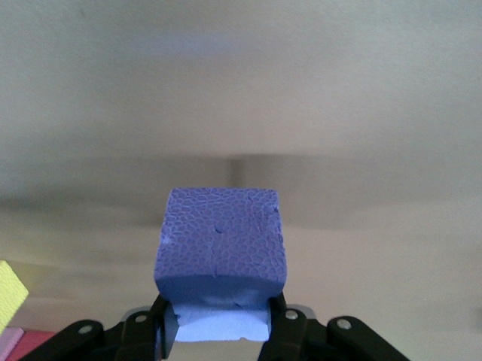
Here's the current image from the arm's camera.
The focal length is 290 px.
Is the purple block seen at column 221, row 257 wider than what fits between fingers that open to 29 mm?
yes
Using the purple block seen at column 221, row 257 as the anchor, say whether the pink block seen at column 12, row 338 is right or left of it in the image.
left
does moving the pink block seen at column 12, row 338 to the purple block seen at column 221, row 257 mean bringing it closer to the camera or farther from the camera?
closer
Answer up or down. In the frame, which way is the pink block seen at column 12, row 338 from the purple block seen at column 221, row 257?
down
